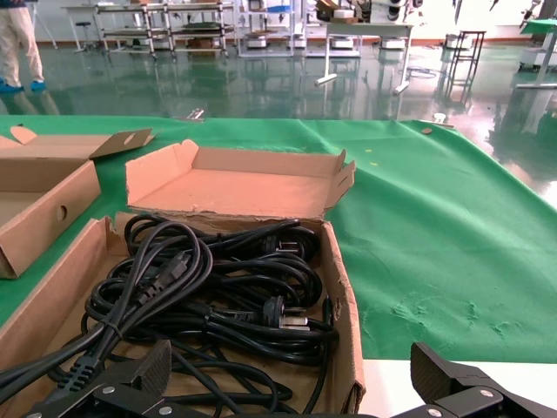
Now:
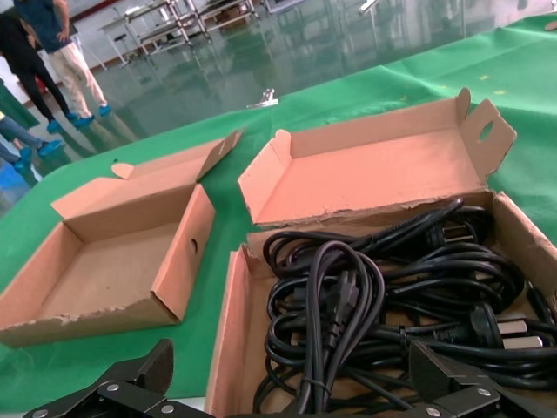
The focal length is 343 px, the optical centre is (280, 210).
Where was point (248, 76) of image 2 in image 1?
[200, 103]
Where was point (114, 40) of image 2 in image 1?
[75, 24]
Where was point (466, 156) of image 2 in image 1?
[325, 198]
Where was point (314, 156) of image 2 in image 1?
[212, 171]
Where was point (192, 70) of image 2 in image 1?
[149, 80]
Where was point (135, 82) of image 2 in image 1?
[84, 71]
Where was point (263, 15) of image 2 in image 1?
[232, 55]
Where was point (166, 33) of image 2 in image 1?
[133, 37]
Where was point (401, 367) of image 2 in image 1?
[202, 341]
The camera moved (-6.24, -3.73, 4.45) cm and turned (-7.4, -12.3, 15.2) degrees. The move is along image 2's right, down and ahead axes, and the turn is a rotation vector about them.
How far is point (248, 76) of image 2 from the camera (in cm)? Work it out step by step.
Match in image 1: (200, 103)
Lens distortion: small
With the camera's turn undone = (200, 103) rotated by (7.4, 12.3, -15.2) degrees = (241, 73)
Shift in x = 241 - 248 = -7 px, too small to triangulate
Estimated depth ~ 274.0 cm
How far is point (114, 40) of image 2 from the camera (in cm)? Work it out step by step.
Match in image 1: (75, 24)
Lens distortion: small
With the camera's turn undone = (75, 24) rotated by (7.4, 12.3, -15.2) degrees = (111, 38)
Shift in x = 111 - 114 = -3 px, too small to triangulate
Estimated depth ~ 397.4 cm
